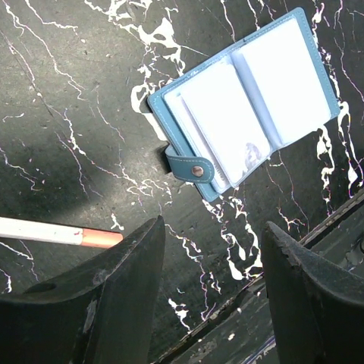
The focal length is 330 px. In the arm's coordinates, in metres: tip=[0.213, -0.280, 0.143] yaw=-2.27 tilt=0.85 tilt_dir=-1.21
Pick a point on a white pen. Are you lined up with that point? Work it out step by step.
White pen: pixel (14, 226)
Going straight down, the gripper lands at: (132, 184)
Error right in the image ≈ -0.082 m
Error up in the image ≈ -0.022 m
Image right, in the arm's axes = (cos(yaw), sin(yaw)) = (cos(-2.27), sin(-2.27)) = (-0.644, -0.765)
Image up, in the arm's axes = (-sin(yaw), cos(yaw)) = (0.765, -0.644)
Move = error right × image right + error up × image up = -0.082 × (-0.644, -0.765) + (-0.022) × (0.765, -0.644) = (0.036, 0.077) m
New position = tip + move = (0.213, -0.280) + (0.036, 0.077) = (0.249, -0.203) m
Distance to move = √(0.036² + 0.077²) = 0.085 m
Lined up (within 0.02 m)? 0.085 ≥ 0.02, so no
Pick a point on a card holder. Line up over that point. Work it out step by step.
Card holder: pixel (256, 84)
Going straight down, the gripper lands at: (132, 184)
Error right in the image ≈ 0.101 m
Error up in the image ≈ 0.080 m
Image right, in the arm's axes = (cos(yaw), sin(yaw)) = (cos(-2.27), sin(-2.27)) = (-0.644, -0.765)
Image up, in the arm's axes = (-sin(yaw), cos(yaw)) = (0.765, -0.644)
Move = error right × image right + error up × image up = 0.101 × (-0.644, -0.765) + 0.080 × (0.765, -0.644) = (-0.004, -0.129) m
New position = tip + move = (0.213, -0.280) + (-0.004, -0.129) = (0.209, -0.409) m
Distance to move = √((-0.004)² + (-0.129)²) = 0.129 m
Lined up to begin with (within 0.02 m)? 0.129 ≥ 0.02, so no
